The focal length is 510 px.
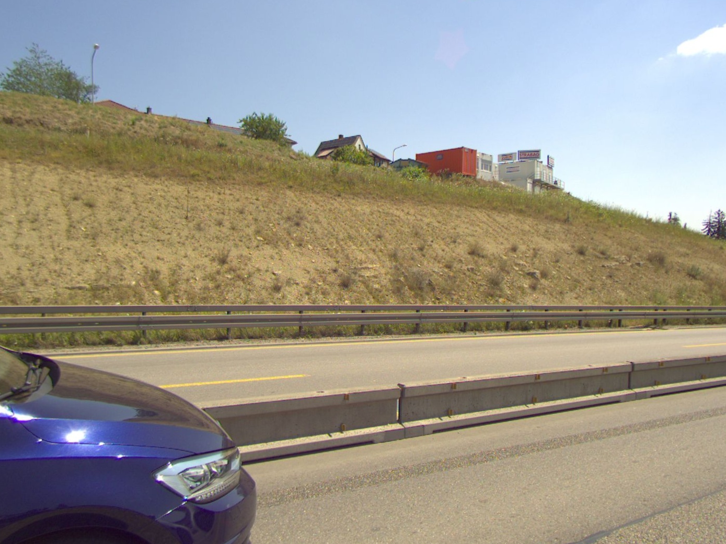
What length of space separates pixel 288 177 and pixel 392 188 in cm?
712

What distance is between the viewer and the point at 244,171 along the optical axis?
25.7 meters

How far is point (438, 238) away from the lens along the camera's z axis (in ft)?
89.7

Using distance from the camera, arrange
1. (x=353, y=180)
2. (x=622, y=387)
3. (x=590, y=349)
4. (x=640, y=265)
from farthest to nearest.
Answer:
(x=640, y=265) → (x=353, y=180) → (x=590, y=349) → (x=622, y=387)

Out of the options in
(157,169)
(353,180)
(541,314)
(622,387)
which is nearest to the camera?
(622,387)

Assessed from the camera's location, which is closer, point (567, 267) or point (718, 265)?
point (567, 267)

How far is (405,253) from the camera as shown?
79.8 feet

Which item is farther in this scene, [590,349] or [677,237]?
[677,237]

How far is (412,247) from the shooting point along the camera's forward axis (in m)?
25.2

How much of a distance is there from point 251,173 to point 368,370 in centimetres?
1925

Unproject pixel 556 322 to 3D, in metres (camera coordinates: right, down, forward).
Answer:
(7.21, 1.83, 19.54)

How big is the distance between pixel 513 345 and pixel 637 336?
19.4ft

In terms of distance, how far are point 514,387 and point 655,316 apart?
68.5 feet

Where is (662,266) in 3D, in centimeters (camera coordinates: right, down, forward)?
(2089, -36, 3718)

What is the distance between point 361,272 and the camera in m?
21.3

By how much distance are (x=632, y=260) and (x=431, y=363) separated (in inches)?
1250

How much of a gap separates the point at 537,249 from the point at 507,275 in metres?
6.10

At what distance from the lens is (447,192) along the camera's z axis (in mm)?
34573

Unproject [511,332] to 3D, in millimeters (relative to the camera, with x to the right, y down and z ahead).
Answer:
(4528, 1801, 15978)

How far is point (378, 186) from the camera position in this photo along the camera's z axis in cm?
3090

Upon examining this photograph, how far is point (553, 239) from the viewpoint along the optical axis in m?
34.5

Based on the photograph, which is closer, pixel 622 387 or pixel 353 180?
pixel 622 387

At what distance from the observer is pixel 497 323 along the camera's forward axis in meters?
17.9
